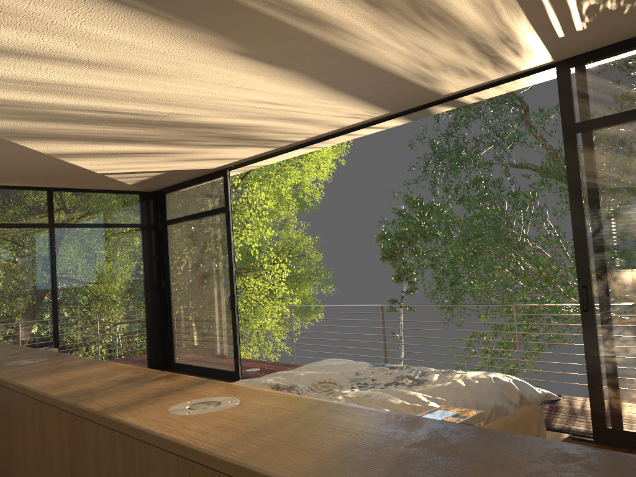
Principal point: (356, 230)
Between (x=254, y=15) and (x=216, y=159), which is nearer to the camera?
(x=254, y=15)

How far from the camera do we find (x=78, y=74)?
211 centimetres

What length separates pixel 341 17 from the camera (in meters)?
2.02

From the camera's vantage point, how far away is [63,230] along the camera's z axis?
6893 millimetres

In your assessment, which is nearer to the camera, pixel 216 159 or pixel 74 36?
pixel 74 36

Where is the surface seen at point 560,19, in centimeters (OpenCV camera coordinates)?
(97, -100, 260)

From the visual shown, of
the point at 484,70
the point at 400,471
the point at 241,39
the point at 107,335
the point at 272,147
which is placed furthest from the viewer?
the point at 107,335

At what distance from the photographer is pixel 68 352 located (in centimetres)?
679

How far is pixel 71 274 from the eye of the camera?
691 centimetres

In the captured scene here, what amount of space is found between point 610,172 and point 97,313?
6.31m

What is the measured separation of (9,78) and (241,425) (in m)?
1.77

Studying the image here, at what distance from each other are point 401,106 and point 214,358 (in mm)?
4067

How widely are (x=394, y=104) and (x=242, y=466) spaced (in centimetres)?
364

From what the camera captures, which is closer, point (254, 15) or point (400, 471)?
point (400, 471)

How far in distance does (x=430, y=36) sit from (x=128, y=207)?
20.1 feet

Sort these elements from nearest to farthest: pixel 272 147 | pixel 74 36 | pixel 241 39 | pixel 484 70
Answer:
pixel 74 36 < pixel 241 39 < pixel 484 70 < pixel 272 147

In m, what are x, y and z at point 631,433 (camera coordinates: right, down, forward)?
(1.67, 1.23, 3.33)

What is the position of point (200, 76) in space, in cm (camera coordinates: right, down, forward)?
(-69, -69, 244)

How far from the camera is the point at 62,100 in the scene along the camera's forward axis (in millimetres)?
2432

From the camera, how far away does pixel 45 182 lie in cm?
610

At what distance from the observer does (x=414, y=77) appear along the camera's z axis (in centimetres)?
330

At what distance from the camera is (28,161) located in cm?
403

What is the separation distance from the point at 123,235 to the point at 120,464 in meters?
6.95
